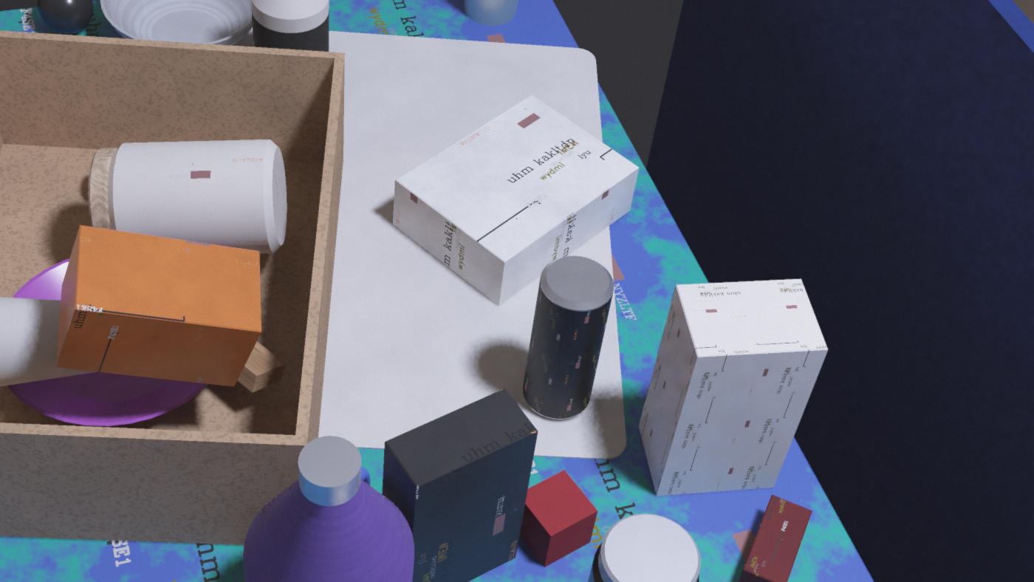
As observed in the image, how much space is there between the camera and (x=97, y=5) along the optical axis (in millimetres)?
1403

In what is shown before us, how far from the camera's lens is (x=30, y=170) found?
1237 mm

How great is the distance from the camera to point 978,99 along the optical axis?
117.1 centimetres

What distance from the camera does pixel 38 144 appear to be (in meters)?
1.257

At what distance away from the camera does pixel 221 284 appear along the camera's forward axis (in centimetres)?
97.8

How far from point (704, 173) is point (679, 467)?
2.308 feet

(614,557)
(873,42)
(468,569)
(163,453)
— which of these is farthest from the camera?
(873,42)

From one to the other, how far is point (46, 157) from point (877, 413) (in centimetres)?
80.7

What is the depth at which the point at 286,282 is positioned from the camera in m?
1.179

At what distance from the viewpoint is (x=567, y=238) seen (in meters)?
1.214

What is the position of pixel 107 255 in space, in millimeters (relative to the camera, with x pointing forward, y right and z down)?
(954, -269, -24)

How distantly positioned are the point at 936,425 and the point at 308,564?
77.2 cm

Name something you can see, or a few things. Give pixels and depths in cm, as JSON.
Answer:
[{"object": "cube", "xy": [557, 518], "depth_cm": 100.8}, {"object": "box", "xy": [463, 487], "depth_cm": 91.5}]

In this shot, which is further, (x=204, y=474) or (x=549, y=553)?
(x=549, y=553)

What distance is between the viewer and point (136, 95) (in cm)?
121.9

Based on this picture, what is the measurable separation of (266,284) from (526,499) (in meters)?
0.303

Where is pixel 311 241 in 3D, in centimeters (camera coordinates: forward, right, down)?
(121.3, -17.2, -4.2)

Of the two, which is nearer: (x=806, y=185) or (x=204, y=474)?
(x=204, y=474)
